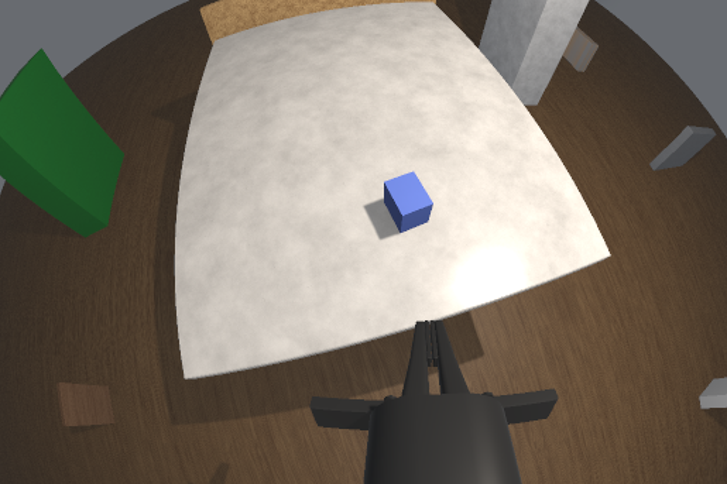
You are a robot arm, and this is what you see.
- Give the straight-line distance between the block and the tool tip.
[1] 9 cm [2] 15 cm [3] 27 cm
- [3] 27 cm
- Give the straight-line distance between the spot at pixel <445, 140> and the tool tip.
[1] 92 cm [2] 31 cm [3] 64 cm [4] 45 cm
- [4] 45 cm
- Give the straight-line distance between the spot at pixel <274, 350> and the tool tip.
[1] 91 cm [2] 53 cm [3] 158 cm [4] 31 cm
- [4] 31 cm
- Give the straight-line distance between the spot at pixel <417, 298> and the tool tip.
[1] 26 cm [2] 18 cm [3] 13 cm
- [1] 26 cm
